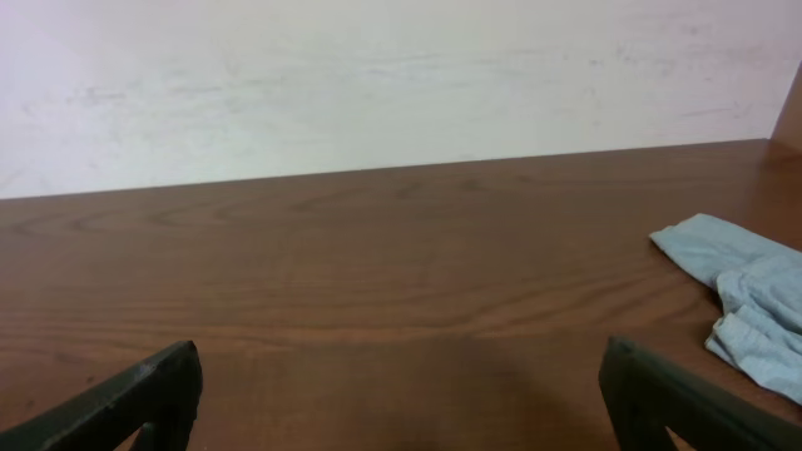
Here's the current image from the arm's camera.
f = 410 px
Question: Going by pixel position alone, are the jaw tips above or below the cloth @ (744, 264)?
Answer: below

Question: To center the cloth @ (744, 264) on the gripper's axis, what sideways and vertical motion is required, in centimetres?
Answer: 30.1 cm right; 10.7 cm down

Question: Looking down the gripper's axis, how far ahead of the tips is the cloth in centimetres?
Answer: 23.4 cm

